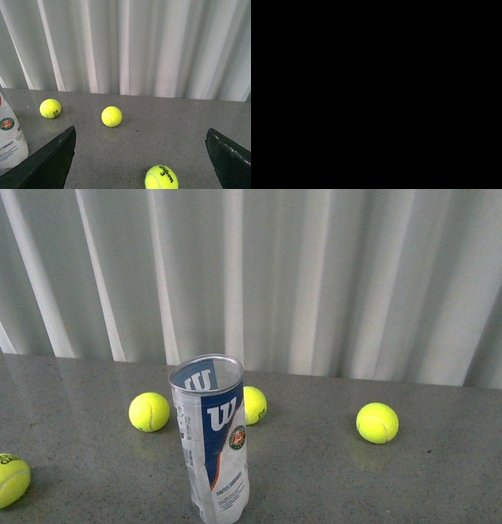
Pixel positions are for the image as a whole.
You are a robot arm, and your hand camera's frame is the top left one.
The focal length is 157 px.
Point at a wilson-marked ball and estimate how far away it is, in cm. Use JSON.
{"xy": [160, 178], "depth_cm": 30.1}
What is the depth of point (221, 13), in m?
0.53
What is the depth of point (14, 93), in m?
0.71
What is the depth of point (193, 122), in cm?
55.4
